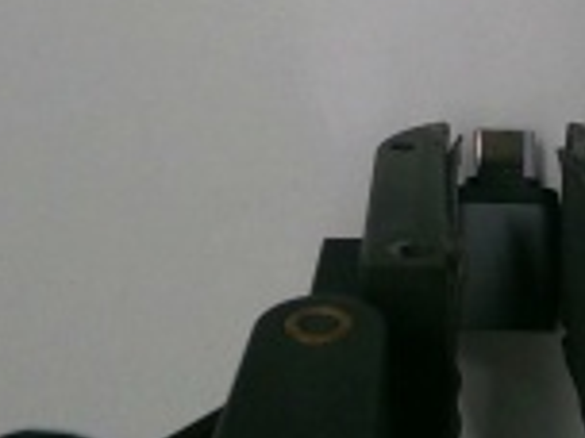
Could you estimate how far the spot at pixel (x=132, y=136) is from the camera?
12.5 centimeters.

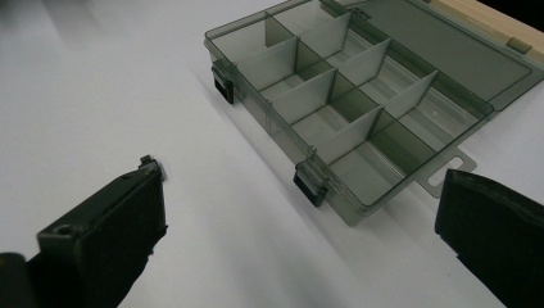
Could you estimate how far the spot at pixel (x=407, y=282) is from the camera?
17.3 centimeters.

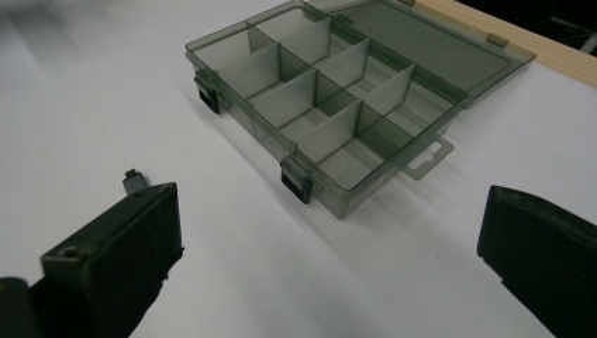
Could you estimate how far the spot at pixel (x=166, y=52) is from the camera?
33.1 centimeters.

